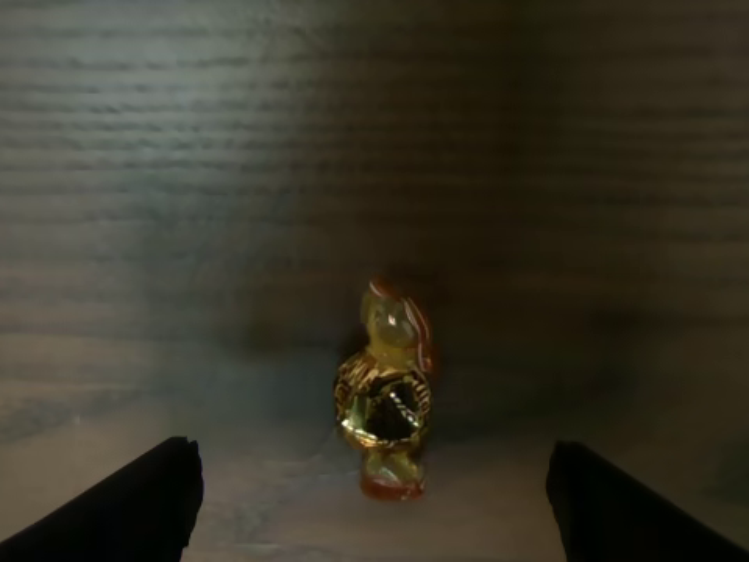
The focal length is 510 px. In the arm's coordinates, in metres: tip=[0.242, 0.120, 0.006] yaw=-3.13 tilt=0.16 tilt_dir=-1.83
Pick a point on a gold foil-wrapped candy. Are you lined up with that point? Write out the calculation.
Gold foil-wrapped candy: pixel (389, 409)
Spot straight below the gripper: (381, 412)
Error right in the image: about 0.002 m
Error up in the image: about 0.001 m
Image right, in the arm's axes = (cos(yaw), sin(yaw)) = (cos(-3.13), sin(-3.13)) = (-1.000, -0.012)
Image up, in the arm's axes = (-sin(yaw), cos(yaw)) = (0.012, -1.000)
Move = error right * image right + error up * image up = 0.002 * (-1.000, -0.012) + 0.001 * (0.012, -1.000) = (-0.002, -0.001) m
Goal = tip + move = (0.242, 0.120) + (-0.002, -0.001) = (0.240, 0.119) m
Length of the move = sqrt((-0.002)^2 + (-0.001)^2) = 0.002 m
Lined up (within 0.02 m)? 0.002 < 0.02, so yes
